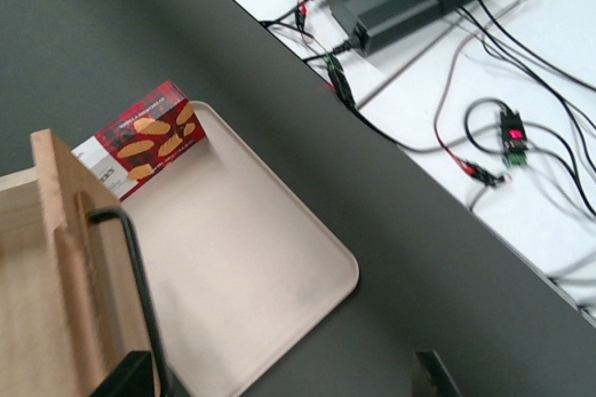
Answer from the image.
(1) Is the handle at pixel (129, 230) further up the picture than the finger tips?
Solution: Yes
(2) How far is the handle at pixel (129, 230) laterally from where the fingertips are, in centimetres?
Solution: Left: 11.5cm
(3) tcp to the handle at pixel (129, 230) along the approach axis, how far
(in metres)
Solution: About 0.158m
